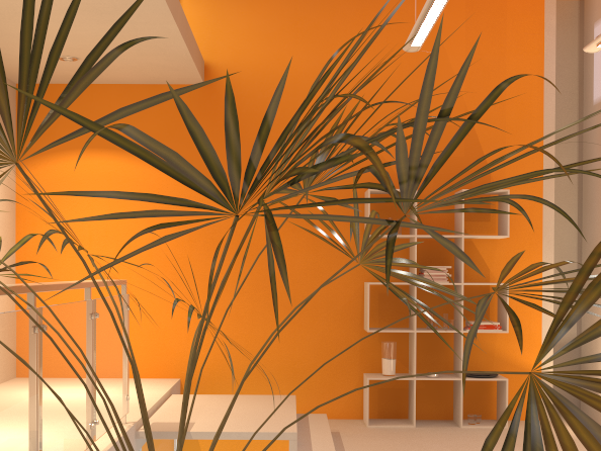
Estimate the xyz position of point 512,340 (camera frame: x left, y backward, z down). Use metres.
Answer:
(-1.87, -7.90, 1.01)

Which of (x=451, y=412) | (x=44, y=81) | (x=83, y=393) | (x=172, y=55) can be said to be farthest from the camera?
(x=451, y=412)

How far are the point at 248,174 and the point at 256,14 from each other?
643cm

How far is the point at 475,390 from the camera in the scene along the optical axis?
7.87 m

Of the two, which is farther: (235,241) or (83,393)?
(235,241)

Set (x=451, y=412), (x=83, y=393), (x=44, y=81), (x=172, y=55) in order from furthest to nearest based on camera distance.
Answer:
(x=451, y=412) → (x=172, y=55) → (x=83, y=393) → (x=44, y=81)

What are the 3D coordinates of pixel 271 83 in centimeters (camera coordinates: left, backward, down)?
(26, -799, -125)

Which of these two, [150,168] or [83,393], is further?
[150,168]

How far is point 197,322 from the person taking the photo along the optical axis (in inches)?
310

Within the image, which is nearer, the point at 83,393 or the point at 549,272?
the point at 83,393

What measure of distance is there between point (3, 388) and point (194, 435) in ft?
8.51

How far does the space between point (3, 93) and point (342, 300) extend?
20.0 feet

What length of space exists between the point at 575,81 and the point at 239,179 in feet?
23.9

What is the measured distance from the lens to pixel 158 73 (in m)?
7.54

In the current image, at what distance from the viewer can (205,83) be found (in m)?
2.01

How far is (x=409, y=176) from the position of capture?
2119 mm

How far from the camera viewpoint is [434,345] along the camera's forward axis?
7.89 m

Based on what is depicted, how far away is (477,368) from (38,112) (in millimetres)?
4476

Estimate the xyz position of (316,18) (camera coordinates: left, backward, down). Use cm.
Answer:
(-14, -802, -181)

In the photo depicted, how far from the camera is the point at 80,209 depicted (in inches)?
311

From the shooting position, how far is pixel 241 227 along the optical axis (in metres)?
7.92

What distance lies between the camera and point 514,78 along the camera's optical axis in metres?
1.82

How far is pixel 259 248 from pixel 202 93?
1451 millimetres
